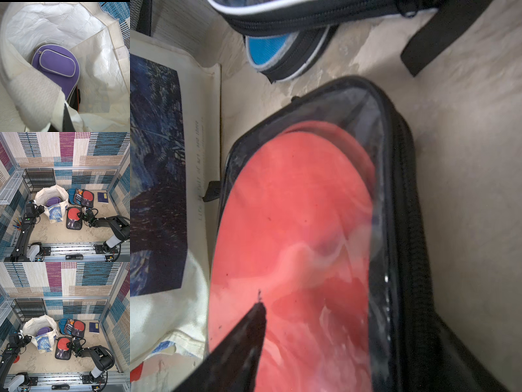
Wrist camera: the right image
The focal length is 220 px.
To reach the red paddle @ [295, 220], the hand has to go left.
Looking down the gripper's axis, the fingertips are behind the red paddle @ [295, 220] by 3.5 cm.
